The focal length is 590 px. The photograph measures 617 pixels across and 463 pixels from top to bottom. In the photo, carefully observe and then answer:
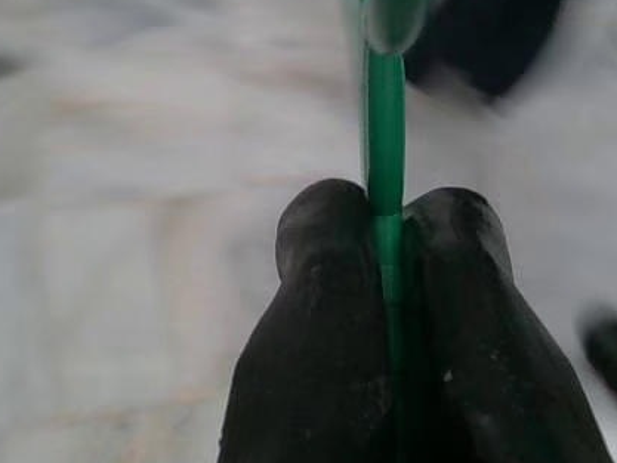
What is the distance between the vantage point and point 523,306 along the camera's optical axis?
0.07 m

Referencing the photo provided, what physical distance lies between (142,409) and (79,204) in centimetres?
27.0

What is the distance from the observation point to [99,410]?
0.69m

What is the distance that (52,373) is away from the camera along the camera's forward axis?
713 mm

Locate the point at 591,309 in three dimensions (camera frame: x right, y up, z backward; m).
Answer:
(0.339, -0.094, -0.703)

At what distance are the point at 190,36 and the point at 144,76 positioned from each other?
0.272ft

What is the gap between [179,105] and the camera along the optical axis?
786 mm

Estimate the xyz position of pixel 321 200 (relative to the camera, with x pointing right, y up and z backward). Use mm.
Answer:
(2, 5, -91)

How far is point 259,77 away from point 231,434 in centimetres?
76.3

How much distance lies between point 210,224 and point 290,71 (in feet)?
0.76

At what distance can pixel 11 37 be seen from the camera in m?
0.81

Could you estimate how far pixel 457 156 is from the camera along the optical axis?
77.6 centimetres

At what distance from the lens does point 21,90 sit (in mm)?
796

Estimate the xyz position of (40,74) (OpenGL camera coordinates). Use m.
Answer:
(-0.359, 0.211, -0.799)

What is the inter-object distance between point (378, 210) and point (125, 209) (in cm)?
72.1

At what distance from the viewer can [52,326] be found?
2.422 feet

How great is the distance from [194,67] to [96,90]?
0.436ft

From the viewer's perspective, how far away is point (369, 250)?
8.0cm
